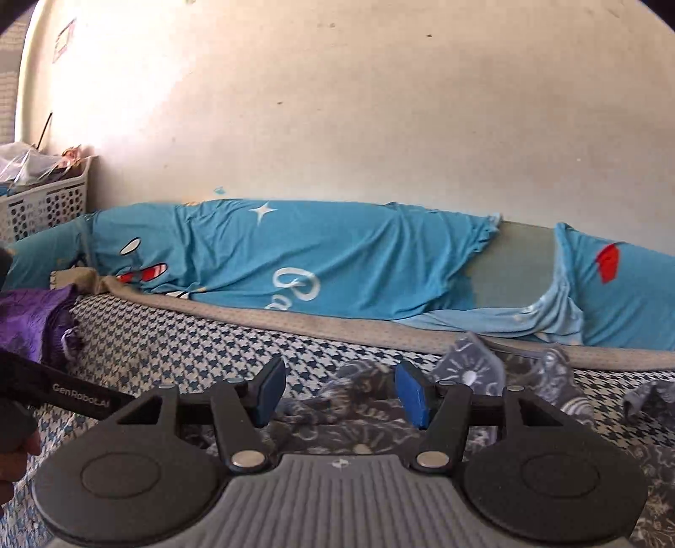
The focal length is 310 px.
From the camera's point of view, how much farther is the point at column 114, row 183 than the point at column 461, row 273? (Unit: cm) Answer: 23.7 centimeters
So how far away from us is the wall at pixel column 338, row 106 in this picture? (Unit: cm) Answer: 45.6 centimeters
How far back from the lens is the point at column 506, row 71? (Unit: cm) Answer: 35.6 centimeters
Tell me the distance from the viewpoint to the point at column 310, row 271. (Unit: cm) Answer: 46.2 centimeters
